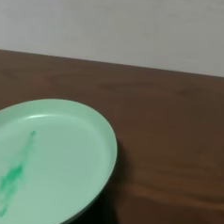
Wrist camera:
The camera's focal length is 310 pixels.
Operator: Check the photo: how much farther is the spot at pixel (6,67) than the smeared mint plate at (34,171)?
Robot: 26.3 centimeters
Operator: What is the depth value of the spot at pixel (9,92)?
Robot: 49.9 centimeters
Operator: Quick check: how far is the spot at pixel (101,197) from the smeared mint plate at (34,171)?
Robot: 7.4 centimeters
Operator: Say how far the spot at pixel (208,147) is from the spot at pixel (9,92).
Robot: 32.1 centimeters
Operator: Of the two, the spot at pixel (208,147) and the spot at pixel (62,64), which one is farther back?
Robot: The spot at pixel (62,64)
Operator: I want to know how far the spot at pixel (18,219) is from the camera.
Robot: 27.7 centimeters
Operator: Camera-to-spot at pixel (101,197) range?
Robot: 31.4 centimeters
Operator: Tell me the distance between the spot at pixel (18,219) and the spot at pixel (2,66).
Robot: 38.2 centimeters
